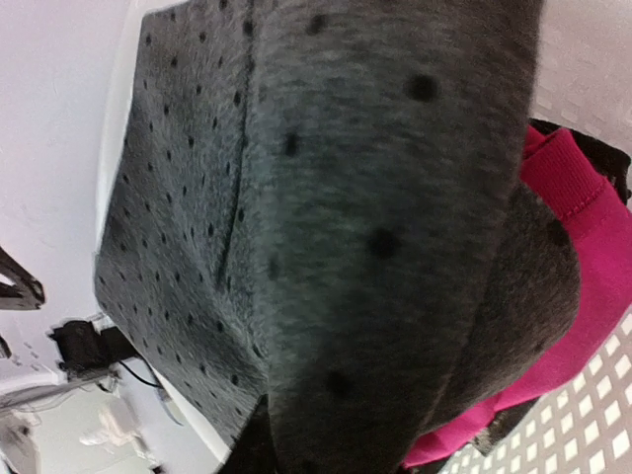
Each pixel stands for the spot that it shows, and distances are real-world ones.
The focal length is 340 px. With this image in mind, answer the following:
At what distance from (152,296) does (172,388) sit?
0.257ft

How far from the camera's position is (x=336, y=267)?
5.0 cm

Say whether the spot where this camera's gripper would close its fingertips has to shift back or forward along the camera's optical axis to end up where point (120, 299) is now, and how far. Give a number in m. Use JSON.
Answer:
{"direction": "forward", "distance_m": 0.101}

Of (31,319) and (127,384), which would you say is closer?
(31,319)

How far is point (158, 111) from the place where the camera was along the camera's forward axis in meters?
0.142

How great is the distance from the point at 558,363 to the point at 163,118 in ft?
0.587

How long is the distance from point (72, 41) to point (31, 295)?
44.4 centimetres

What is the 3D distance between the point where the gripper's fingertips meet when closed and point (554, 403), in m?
0.102

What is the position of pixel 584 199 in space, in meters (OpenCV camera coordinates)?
(0.066, -0.009, 0.063)

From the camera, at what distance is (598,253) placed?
0.062m

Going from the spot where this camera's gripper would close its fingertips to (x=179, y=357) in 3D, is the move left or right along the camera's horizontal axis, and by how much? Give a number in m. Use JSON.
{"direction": "left", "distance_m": 0.067}

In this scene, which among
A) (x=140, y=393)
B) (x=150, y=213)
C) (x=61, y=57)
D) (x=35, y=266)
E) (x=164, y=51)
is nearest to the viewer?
(x=164, y=51)

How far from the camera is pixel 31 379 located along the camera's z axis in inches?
12.91

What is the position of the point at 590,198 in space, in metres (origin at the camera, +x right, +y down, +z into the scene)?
(0.068, -0.009, 0.062)

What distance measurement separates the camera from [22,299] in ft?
0.467

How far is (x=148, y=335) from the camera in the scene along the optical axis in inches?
7.07

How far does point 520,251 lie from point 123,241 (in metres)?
0.198

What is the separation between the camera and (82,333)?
40.8 centimetres

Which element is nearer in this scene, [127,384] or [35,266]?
[35,266]

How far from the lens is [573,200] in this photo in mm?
65

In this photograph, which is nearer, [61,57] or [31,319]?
[61,57]

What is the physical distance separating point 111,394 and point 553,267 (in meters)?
0.957

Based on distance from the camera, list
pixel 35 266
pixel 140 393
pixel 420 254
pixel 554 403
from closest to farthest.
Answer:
pixel 420 254 → pixel 554 403 → pixel 35 266 → pixel 140 393

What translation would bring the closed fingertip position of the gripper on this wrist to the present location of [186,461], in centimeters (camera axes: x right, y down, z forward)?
(-23.3, 37.1, 42.3)

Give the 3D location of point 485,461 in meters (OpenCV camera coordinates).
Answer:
(0.084, 0.106, 0.122)

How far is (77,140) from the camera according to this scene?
44.8 cm

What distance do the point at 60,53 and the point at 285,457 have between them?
1.873 ft
